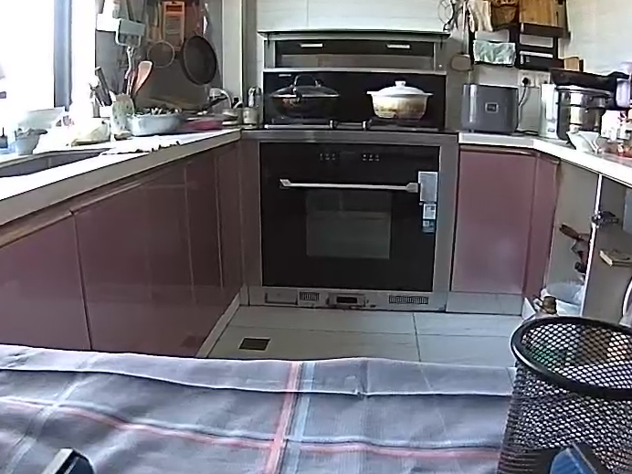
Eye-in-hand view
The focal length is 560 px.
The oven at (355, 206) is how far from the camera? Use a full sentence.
The z-distance from the camera to the oven at (355, 206) is 95.4 in.

